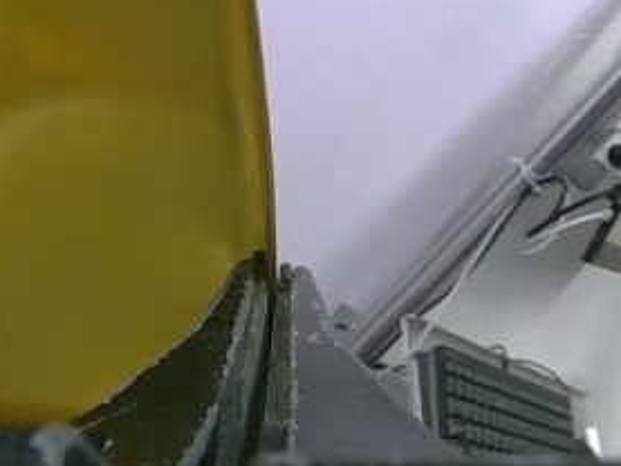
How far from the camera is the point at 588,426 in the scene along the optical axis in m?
1.031

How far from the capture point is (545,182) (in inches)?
34.22

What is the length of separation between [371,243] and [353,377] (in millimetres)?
817

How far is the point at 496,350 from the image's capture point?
3.165ft

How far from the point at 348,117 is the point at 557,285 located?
31.1 cm

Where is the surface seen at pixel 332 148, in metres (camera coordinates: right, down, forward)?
(0.022, -0.083, 0.863)

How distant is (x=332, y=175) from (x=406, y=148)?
7.9 cm

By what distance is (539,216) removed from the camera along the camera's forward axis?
90.2cm

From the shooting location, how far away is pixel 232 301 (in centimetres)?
12.2

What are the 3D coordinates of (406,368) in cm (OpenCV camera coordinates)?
(9.3, 12.9, 85.4)

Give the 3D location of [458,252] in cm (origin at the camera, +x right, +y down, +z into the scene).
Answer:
(14.9, 1.8, 89.0)

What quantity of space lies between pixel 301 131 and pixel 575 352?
42.0cm

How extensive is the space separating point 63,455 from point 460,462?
0.017 metres

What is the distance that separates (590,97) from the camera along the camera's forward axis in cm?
85.6

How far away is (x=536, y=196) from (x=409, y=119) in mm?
153

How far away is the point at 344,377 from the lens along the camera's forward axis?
9.5 cm

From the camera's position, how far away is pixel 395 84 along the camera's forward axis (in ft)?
2.778

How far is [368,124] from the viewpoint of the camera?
859 mm
